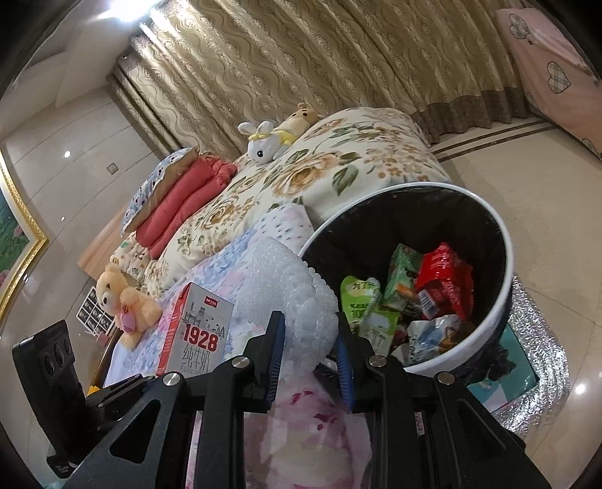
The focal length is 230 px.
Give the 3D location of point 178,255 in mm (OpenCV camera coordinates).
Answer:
(-472, -10, 765)

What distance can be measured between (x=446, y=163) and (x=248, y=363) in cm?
138.2

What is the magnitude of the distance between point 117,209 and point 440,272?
191.0 cm

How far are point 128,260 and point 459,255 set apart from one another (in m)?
1.504

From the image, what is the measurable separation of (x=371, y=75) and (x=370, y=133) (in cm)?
93.2

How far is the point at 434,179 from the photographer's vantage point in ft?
1.229

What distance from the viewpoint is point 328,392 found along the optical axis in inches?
6.69

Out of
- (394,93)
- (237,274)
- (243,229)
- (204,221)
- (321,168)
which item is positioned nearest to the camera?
(237,274)

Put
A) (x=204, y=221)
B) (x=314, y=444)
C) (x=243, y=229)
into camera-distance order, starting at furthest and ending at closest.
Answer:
(x=204, y=221) > (x=243, y=229) > (x=314, y=444)

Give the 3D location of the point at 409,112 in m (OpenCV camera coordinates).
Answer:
(0.656, -0.923, 1.147)

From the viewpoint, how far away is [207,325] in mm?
173

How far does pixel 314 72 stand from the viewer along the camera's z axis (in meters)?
1.104

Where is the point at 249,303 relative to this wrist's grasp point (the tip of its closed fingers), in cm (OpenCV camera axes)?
(-3.6, -0.9, 0.8)

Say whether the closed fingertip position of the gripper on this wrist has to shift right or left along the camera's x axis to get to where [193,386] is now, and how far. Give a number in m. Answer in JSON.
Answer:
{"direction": "left", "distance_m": 0.041}

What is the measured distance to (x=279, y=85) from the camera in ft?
3.936

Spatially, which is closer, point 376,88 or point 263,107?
point 376,88

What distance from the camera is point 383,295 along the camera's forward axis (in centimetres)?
25.3

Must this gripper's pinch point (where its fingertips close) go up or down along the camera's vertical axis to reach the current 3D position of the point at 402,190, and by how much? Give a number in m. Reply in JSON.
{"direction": "up", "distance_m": 0.109}

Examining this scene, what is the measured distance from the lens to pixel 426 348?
0.587ft

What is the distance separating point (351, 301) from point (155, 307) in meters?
0.512

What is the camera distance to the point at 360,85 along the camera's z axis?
1085 mm

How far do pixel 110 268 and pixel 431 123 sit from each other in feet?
5.817

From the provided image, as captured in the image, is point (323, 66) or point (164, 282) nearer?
point (164, 282)

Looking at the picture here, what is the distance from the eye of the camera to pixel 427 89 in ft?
3.348

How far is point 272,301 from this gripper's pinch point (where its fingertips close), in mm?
25

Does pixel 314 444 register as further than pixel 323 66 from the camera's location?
No

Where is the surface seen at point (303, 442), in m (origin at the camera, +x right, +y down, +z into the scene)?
(-0.002, 0.140, 0.135)
